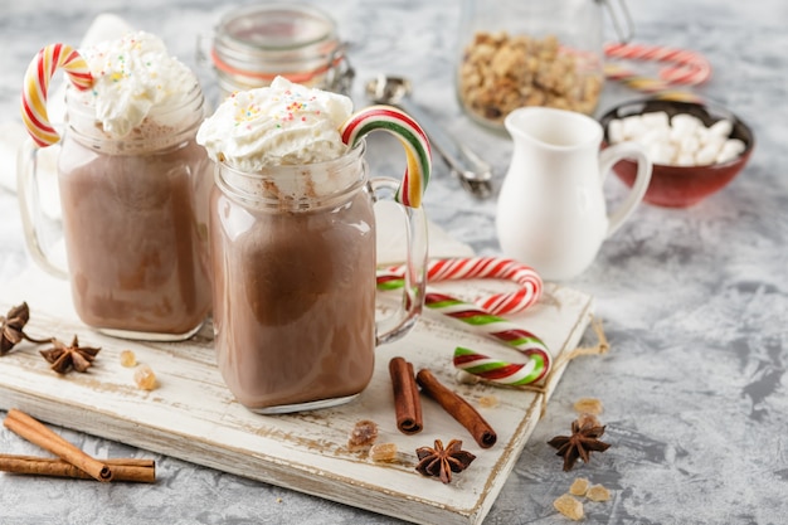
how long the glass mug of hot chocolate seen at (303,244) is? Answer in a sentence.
My estimate is 16.2cm.
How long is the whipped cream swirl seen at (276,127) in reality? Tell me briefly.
Looks like 7.6cm.
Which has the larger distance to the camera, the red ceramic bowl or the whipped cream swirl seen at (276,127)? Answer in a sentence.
The red ceramic bowl sits farther back.
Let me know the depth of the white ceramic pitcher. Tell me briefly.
About 102.2cm.
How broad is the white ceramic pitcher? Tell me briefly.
10.3cm
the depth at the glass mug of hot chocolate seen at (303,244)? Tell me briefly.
84.5cm, roughly.
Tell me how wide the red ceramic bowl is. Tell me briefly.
Best guess: 9.3cm.
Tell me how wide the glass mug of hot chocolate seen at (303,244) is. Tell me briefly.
Approximately 10.7cm.
